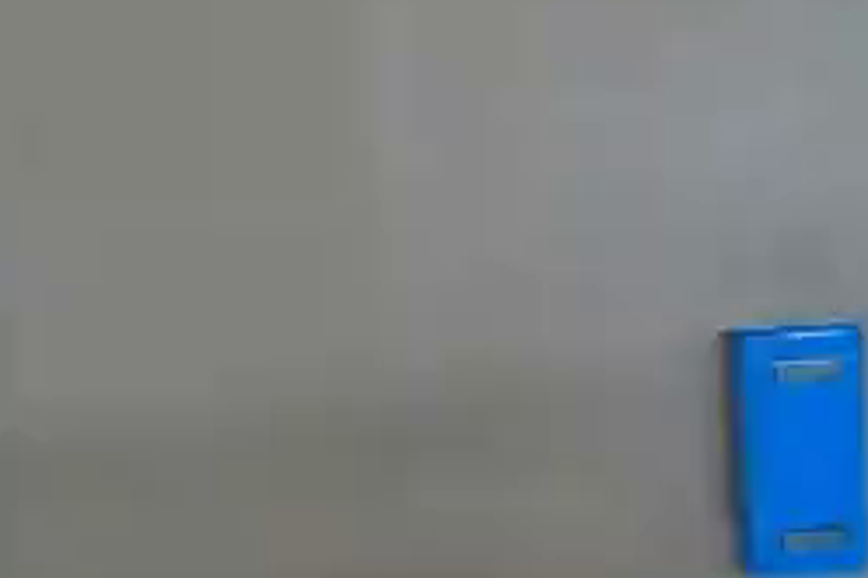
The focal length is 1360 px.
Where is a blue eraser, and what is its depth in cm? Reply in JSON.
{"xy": [796, 376], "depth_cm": 57.1}
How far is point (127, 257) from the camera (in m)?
0.590
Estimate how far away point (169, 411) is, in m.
0.598
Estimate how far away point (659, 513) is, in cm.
60.8
